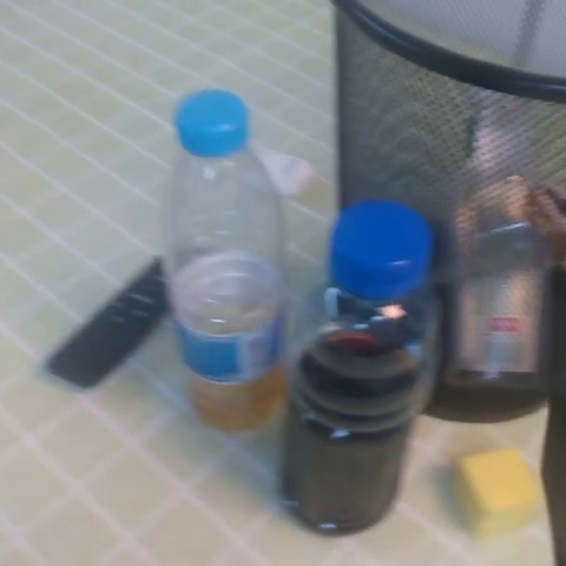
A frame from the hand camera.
Q1. Horizontal direction for moving the short bottle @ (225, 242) to the black remote? (left/right)
A1. left

Q2. Is the short bottle less wide than 3 cm?
A2. No.

Q3. Is the short bottle down or up from the black remote, going by the image?
A3. up

